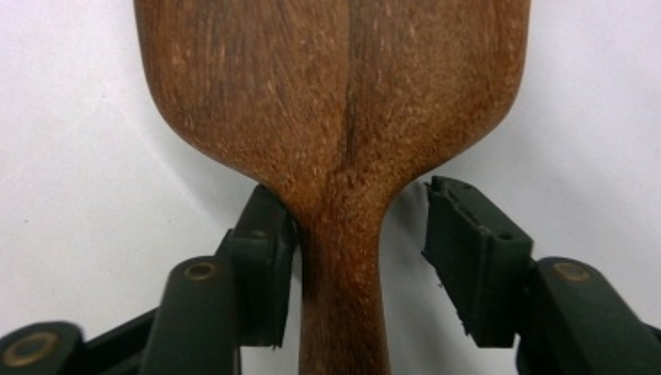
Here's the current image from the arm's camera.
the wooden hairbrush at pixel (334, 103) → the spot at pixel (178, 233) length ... 70 millimeters
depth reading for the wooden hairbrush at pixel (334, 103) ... 64 millimeters
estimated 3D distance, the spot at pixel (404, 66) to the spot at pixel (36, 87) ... 110 millimeters
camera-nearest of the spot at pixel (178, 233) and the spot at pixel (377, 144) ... The spot at pixel (377, 144)
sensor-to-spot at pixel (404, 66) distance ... 63 millimeters
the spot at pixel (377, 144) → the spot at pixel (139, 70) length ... 83 millimeters
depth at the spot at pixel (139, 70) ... 111 millimeters
